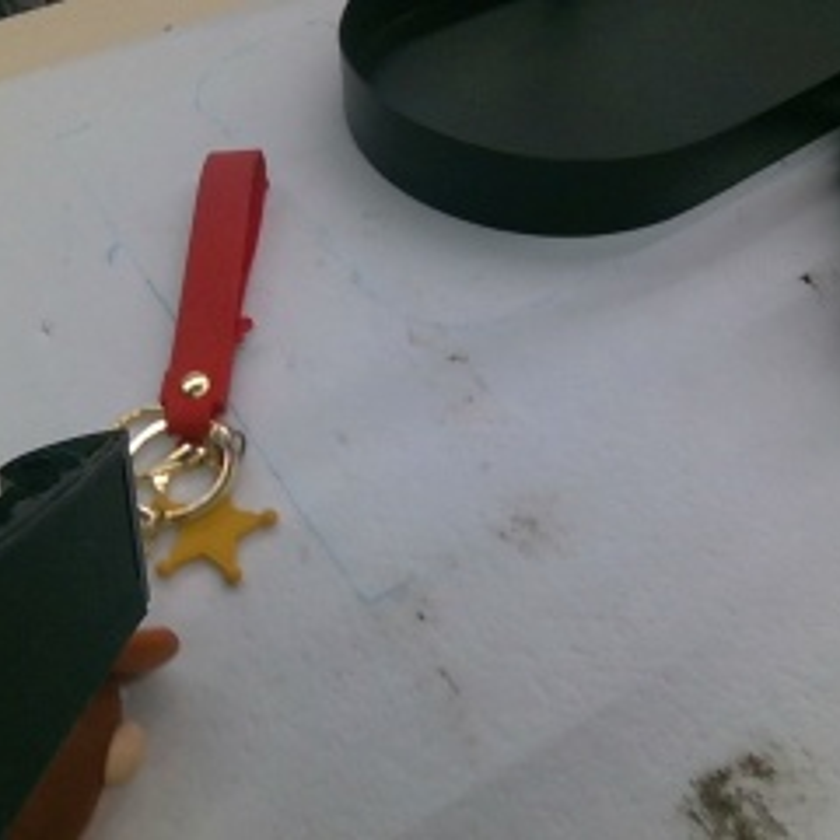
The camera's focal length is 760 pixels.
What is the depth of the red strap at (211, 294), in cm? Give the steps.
Physical span: about 1.7 cm
Edges: (183, 289), (242, 300)
Span in the image = sqrt((242 - 183)^2 + (300 - 289)^2) = 60 px
Distance from the camera = focal length * physical span / span in the image = 760 * 1.7 / 60 = 21.5 cm
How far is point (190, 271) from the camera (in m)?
0.219
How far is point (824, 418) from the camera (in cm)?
20.5
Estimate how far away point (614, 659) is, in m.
0.168
